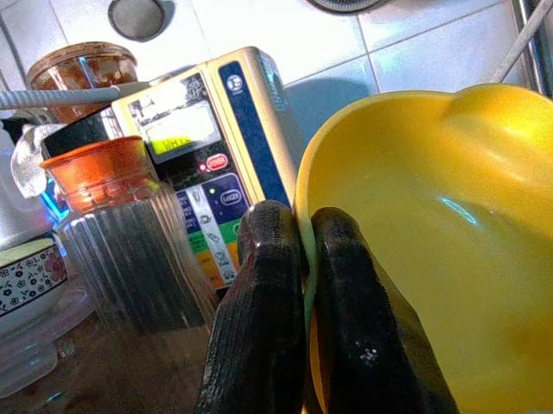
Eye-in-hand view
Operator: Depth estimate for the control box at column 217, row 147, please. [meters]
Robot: 0.295 m
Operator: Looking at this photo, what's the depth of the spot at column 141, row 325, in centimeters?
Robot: 29.5 cm
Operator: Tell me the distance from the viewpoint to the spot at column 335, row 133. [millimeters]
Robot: 126 mm
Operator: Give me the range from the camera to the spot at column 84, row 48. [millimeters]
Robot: 319 mm
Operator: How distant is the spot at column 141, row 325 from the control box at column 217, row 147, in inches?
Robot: 6.5 in
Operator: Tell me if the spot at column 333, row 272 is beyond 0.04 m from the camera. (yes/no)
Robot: yes
